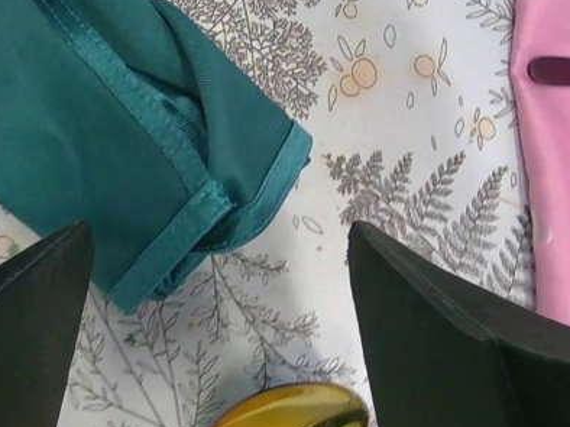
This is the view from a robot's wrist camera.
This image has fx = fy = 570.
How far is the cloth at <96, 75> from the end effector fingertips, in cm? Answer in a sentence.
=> The gap from the gripper tips to the cloth at <96, 75> is around 6.3 centimeters.
